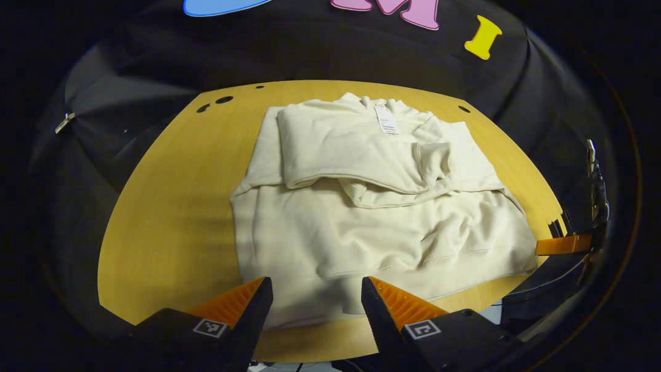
Estimate depth: the spot at pixel (445, 307). Measure in centimetres. Round it. Just the number. Answer: 14
Estimate depth: the spot at pixel (245, 80). Measure in centimetres. Round it. Just the number. Answer: 50
Estimate depth: the spot at pixel (387, 322). Measure in centimetres. Round it. Just the number. Answer: 7
Estimate depth: the spot at pixel (319, 71). Measure in centimetres. Round it. Just the number. Answer: 52
Estimate depth: the spot at pixel (452, 118). Measure in centimetres. Round it. Just the number. Answer: 48
Estimate depth: the spot at pixel (187, 100). Measure in centimetres. Round it. Just the number. Answer: 46
What depth does the camera see the spot at pixel (175, 195) at? Measure in centimetres. Round it. Just the number. Answer: 22
distance from the spot at pixel (445, 307) to the spot at pixel (319, 71)? Measure in centimetres. Round it. Just the number. Answer: 69
